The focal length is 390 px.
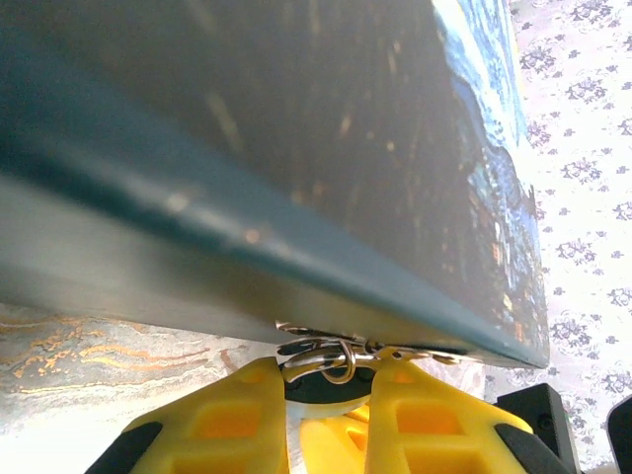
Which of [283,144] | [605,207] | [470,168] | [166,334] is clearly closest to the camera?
[283,144]

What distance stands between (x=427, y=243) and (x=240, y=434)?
4.5 cm

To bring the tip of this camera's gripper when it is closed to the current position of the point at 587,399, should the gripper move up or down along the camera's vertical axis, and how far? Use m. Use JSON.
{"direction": "down", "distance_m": 0.175}

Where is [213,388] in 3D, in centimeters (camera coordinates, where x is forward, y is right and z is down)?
(7.5, -2.0, 2.9)

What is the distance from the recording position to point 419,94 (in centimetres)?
6.7

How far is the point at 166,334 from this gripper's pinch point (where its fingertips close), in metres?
0.058

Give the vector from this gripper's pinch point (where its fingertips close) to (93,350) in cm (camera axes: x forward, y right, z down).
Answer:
(1.2, -6.2, -0.4)

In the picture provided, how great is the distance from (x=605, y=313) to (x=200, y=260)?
608 mm

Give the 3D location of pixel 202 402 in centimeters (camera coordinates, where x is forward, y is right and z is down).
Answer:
(7.0, -2.0, 3.0)

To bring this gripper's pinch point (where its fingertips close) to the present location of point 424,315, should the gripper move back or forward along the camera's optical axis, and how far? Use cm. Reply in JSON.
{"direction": "back", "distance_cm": 3.3}

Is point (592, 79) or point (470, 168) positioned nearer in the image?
point (470, 168)

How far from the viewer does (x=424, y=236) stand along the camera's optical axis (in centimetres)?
6.1

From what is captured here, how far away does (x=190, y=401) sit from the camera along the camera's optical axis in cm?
7.1

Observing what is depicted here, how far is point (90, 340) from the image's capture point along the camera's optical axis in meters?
0.104

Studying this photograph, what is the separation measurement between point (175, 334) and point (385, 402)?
3.24 inches

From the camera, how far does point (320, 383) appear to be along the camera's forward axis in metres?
0.092

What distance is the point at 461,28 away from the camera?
9.2 cm

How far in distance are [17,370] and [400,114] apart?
0.336 ft

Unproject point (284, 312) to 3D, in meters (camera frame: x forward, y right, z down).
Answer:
(0.062, -0.005, 0.012)

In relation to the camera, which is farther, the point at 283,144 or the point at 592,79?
the point at 592,79

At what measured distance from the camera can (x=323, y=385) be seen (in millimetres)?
92

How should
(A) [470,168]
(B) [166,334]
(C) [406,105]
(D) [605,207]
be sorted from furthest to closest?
(D) [605,207]
(B) [166,334]
(A) [470,168]
(C) [406,105]

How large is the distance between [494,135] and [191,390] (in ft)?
0.409

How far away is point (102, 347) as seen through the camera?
0.107 metres

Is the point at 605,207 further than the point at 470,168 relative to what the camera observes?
Yes

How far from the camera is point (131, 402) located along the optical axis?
4.55 inches

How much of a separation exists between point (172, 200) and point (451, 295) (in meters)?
0.051
